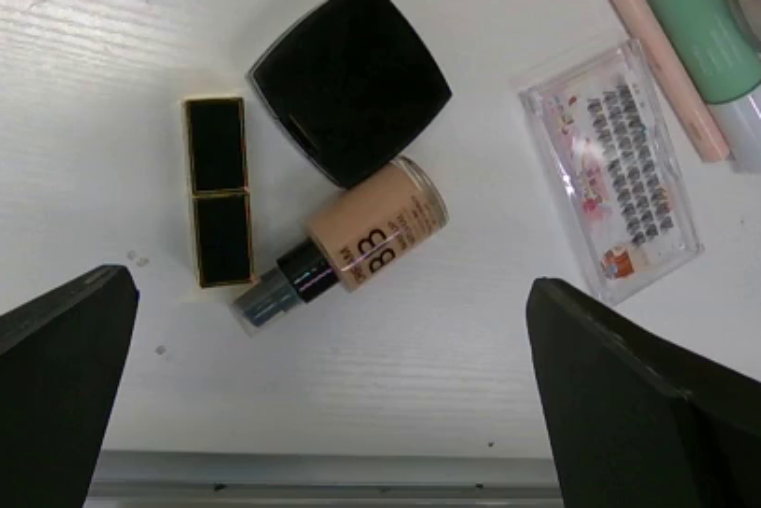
Is the beige bottle to the left of the fingers? Format: JSON
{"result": false}

For reaching the beige bottle, does the black square compact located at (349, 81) go up or down in the picture? Format: JSON
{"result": "down"}

